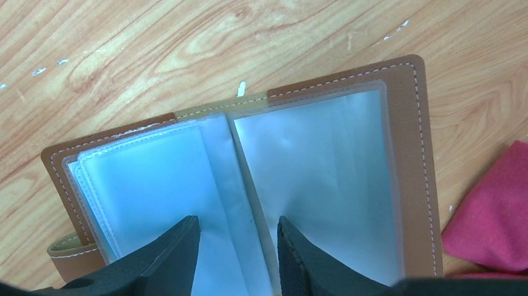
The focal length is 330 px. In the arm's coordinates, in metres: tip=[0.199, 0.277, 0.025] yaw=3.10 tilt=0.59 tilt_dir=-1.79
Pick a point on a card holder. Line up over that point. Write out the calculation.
Card holder: pixel (310, 152)
Where the gripper would land: (234, 223)
Offset right in the picture: about 0.029 m
Offset up in the picture: about 0.035 m
Picture right, in the arm's axes = (cos(yaw), sin(yaw)) = (cos(3.10), sin(3.10)) = (-0.999, 0.042)
Picture up, in the arm's axes = (-sin(yaw), cos(yaw)) = (-0.042, -0.999)
Move = offset right * picture right + offset up * picture up = 0.029 * (-0.999, 0.042) + 0.035 * (-0.042, -0.999) = (-0.030, -0.034) m
Target = tip + move = (0.199, 0.277) + (-0.030, -0.034) = (0.169, 0.243) m
Distance to move = sqrt((-0.030)^2 + (-0.034)^2) = 0.045 m
Lined up before moving (within 0.02 m)? 0.045 >= 0.02, so no
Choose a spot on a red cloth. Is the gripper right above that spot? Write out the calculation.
Red cloth: pixel (509, 231)
Where the gripper would land: (234, 223)
Offset right in the picture: about 0.124 m
Offset up in the picture: about -0.003 m
Picture right, in the arm's axes = (cos(yaw), sin(yaw)) = (cos(3.10), sin(3.10)) = (-0.999, 0.042)
Picture up, in the arm's axes = (-sin(yaw), cos(yaw)) = (-0.042, -0.999)
Move = offset right * picture right + offset up * picture up = 0.124 * (-0.999, 0.042) + (-0.003) * (-0.042, -0.999) = (-0.124, 0.008) m
Target = tip + move = (0.199, 0.277) + (-0.124, 0.008) = (0.075, 0.285) m
Distance to move = sqrt((-0.124)^2 + 0.008^2) = 0.124 m
Lined up (within 0.02 m)? 0.124 >= 0.02, so no
